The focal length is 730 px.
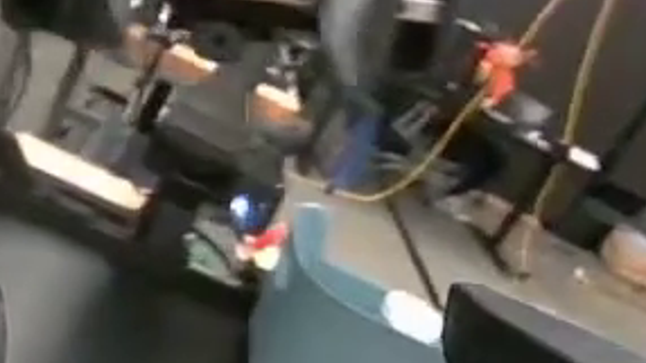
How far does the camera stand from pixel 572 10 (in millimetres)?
4294

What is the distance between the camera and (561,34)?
14.198 ft

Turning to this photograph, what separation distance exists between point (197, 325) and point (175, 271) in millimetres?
63

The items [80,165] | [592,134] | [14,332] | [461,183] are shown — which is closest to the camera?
[14,332]

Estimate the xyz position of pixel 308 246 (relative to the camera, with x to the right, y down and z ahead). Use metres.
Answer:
(-0.015, 0.053, 0.608)

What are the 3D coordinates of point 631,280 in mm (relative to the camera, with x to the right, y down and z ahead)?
(1817, 606, 4873)

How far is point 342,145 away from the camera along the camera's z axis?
3677mm

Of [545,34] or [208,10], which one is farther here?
[545,34]

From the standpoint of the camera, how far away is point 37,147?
78.8cm

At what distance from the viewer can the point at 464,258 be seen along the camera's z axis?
12.912 ft

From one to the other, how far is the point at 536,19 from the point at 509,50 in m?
0.522

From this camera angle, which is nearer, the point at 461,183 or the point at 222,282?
the point at 222,282

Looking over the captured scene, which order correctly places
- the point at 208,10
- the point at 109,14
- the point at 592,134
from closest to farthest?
the point at 109,14 < the point at 208,10 < the point at 592,134

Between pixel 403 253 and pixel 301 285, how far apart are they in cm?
304.2

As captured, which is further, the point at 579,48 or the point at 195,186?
the point at 579,48

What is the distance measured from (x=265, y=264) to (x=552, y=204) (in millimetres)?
4060

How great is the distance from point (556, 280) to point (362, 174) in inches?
54.73

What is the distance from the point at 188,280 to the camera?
655 millimetres

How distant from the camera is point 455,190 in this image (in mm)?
4154

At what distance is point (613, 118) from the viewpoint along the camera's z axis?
14.841 ft

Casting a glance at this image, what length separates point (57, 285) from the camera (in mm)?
553

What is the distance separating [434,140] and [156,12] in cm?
365.8

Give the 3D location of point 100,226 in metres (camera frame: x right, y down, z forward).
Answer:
(-0.202, 0.041, 0.640)
